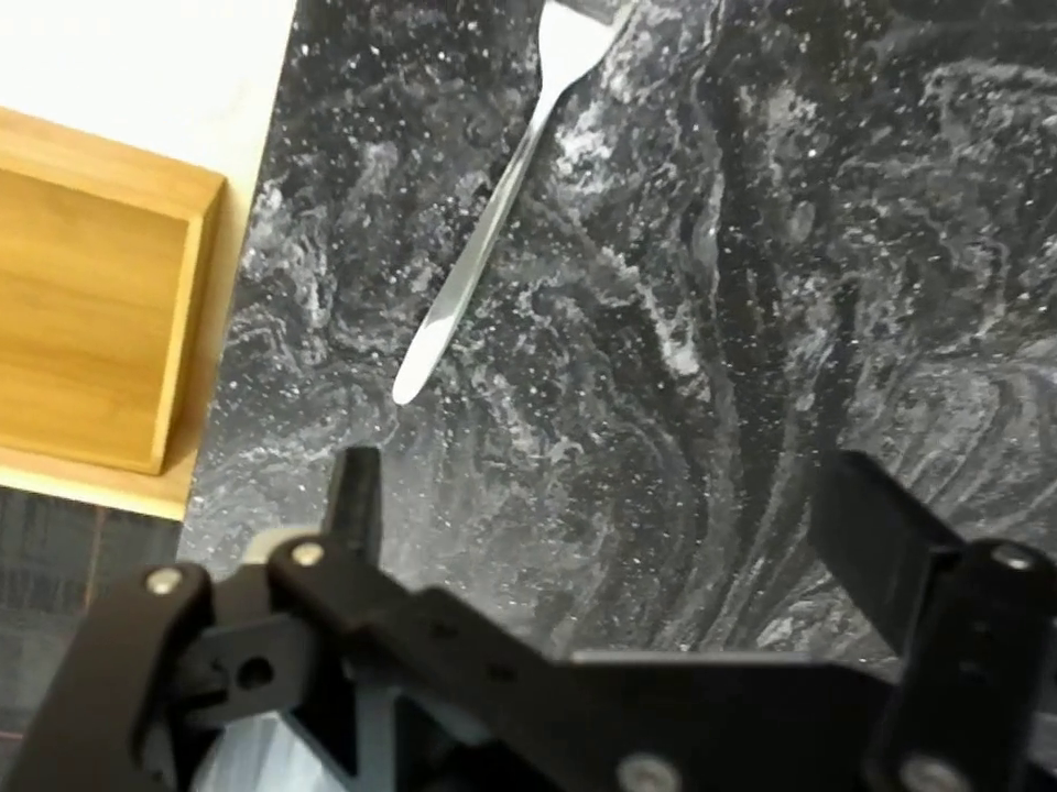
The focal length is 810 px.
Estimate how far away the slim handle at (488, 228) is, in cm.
30.0
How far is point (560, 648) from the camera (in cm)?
40.7
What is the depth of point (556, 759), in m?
0.07
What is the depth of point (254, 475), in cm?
34.0
